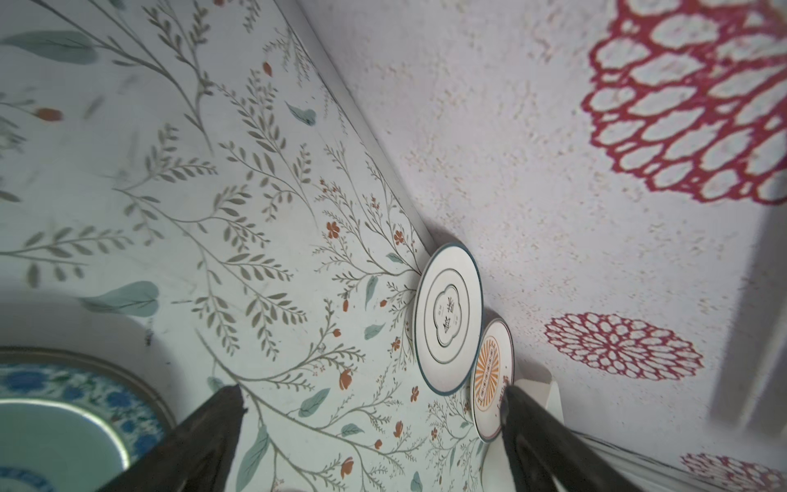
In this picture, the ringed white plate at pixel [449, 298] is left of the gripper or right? Pretty sure it's right.
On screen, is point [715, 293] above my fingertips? Yes.
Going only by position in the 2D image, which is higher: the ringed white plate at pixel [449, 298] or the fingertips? The ringed white plate at pixel [449, 298] is higher in the 2D image.
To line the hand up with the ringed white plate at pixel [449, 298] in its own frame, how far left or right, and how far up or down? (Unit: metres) It's 0.112 m to the right and 0.143 m down.
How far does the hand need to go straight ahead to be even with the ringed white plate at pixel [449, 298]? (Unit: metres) Close to 0.242 m.
